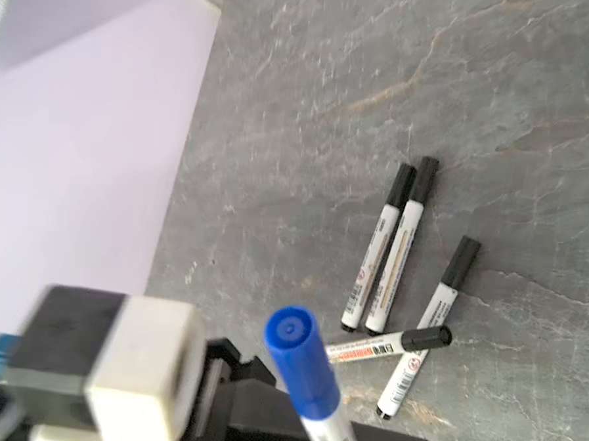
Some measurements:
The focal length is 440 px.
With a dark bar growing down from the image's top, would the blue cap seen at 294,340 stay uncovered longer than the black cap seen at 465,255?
Yes
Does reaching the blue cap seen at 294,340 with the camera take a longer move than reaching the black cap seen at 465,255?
No
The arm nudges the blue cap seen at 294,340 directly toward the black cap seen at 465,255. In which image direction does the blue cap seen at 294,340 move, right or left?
Right
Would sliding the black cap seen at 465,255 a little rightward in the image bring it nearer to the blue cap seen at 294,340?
No
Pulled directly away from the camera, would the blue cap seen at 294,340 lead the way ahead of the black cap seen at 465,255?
No
